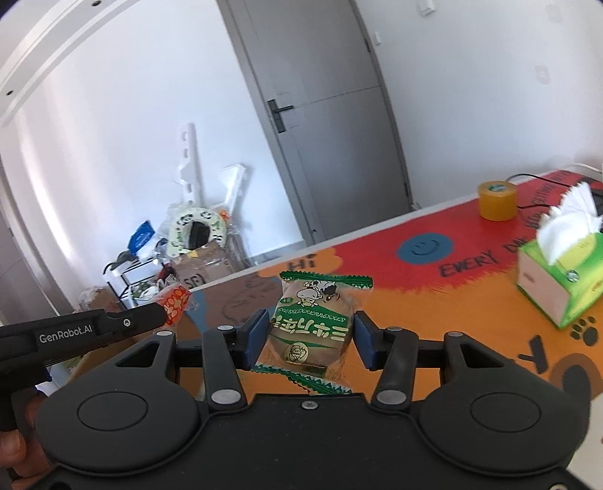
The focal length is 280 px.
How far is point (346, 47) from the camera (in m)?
1.511
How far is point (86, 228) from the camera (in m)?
1.848
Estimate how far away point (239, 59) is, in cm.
148.6
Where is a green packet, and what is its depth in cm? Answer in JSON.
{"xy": [311, 329], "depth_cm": 12.8}
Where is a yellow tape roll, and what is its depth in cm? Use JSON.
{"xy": [499, 194], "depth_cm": 40.5}
